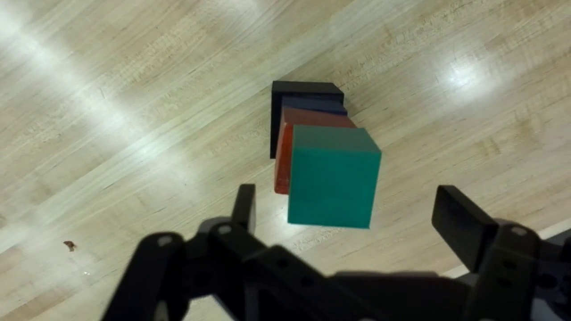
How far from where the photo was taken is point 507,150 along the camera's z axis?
387mm

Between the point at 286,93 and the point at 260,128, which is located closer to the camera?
the point at 286,93

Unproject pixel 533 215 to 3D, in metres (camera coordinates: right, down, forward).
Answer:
(0.317, 0.070, 0.421)

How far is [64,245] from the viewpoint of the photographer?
17.32 inches

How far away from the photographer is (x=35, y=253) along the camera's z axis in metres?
0.445

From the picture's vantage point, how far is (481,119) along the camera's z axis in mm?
373

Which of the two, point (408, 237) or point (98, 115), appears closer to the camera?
point (98, 115)

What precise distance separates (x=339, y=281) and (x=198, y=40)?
0.318 metres

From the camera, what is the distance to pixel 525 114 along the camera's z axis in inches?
14.63

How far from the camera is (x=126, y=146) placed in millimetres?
388

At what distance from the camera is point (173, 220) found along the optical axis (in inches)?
16.71

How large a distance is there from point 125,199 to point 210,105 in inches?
6.62

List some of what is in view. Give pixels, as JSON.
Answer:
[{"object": "green cube", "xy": [332, 187]}]

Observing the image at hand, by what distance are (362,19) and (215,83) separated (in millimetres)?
169

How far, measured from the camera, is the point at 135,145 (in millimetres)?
388

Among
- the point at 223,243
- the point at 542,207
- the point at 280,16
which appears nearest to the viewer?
the point at 223,243

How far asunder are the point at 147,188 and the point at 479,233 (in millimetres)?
375

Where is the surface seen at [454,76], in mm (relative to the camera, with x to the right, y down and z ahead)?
(183, -92, 356)
